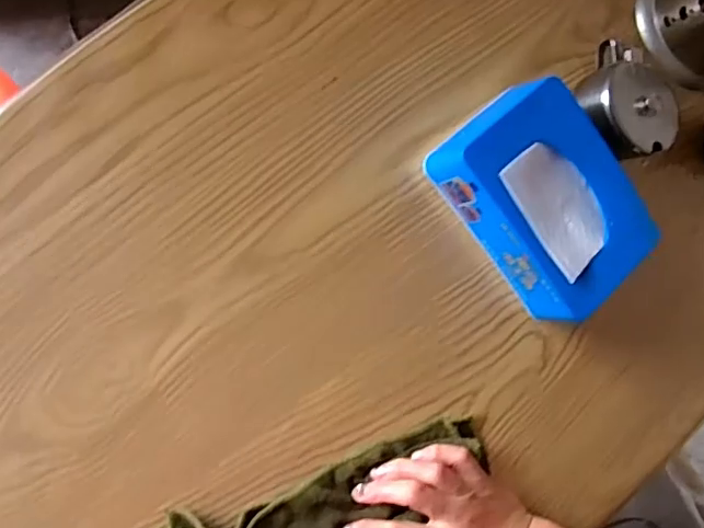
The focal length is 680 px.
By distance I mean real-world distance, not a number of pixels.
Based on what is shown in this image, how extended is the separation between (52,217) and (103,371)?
0.119 metres

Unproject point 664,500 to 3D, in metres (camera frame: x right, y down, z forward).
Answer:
(0.815, 0.567, 1.515)

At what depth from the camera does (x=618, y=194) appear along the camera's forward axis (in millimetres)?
481

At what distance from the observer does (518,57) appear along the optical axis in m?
0.543

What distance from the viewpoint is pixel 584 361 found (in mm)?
551

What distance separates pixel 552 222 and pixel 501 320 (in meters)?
0.103

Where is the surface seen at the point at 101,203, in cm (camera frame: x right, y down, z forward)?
(-17.7, -4.7, 45.9)

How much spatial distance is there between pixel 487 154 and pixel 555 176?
6.4cm

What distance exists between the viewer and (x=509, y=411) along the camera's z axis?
0.535 m

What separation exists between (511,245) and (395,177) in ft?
0.339

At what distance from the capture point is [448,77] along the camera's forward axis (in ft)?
1.727

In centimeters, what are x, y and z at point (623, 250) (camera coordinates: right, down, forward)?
(20.2, -1.6, 47.5)

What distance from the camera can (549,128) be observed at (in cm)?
46.8

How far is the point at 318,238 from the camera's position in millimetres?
500

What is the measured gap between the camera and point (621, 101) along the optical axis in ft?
1.638

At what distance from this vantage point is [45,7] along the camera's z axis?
1071 millimetres
